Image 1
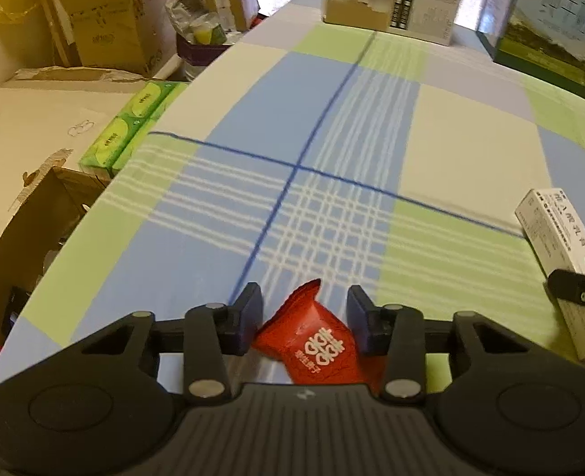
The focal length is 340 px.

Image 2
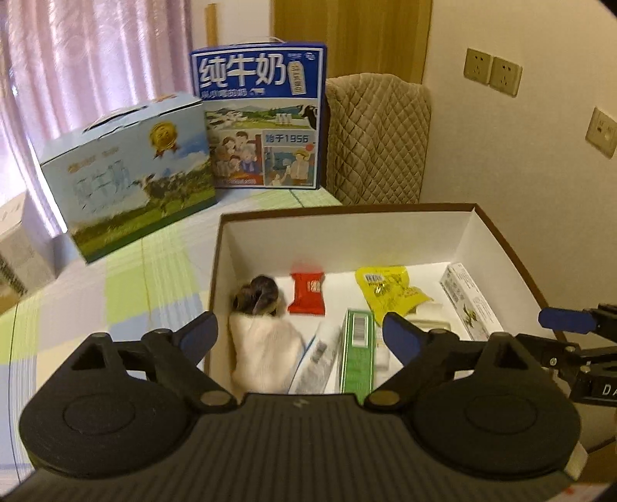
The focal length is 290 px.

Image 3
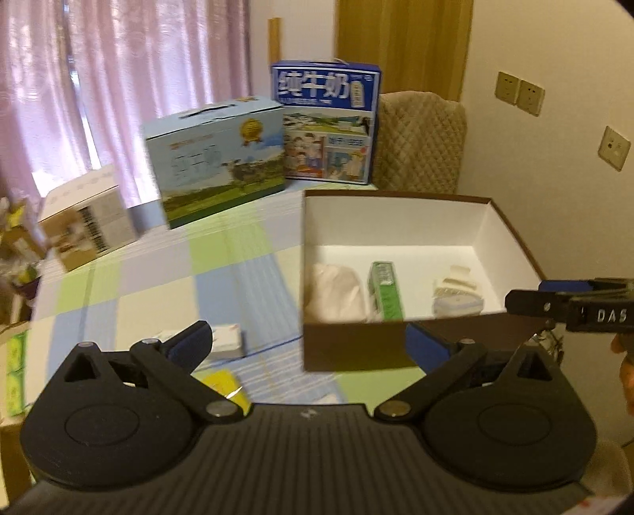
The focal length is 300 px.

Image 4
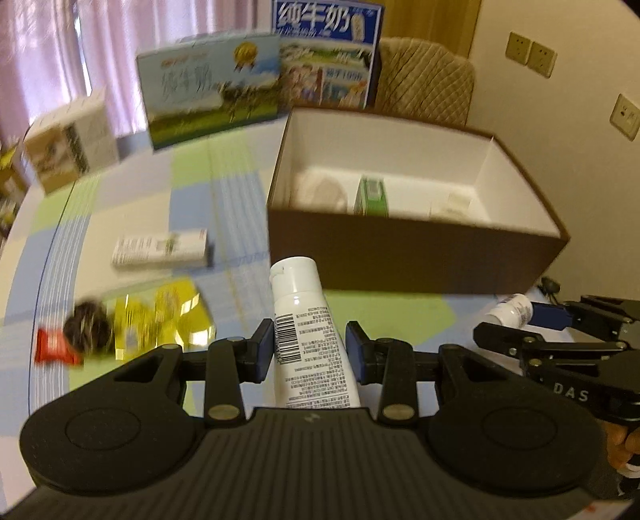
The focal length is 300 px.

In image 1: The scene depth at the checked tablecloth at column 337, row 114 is 10.5 inches.
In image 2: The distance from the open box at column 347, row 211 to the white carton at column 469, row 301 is 8.0 inches.
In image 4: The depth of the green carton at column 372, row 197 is 14.1 inches.
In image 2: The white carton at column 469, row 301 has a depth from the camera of 13.0 inches.
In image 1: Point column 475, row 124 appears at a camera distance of 10.8 inches.
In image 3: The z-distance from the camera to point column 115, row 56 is 34.9 inches.
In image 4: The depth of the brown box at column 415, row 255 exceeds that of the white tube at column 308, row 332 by 5.5 inches.
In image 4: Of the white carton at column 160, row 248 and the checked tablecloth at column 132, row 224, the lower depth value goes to the white carton.
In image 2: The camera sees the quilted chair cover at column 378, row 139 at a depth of 27.6 inches.
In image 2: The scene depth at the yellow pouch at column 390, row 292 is 14.3 inches.
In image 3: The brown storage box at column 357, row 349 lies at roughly 12.3 inches from the camera.
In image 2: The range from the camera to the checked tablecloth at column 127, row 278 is 15.4 inches.
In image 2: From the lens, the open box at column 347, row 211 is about 13.3 inches away.
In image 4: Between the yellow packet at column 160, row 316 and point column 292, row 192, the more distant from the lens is point column 292, row 192.
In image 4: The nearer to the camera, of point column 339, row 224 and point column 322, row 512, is point column 322, row 512.
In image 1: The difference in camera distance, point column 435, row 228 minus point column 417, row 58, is -5.4 inches.
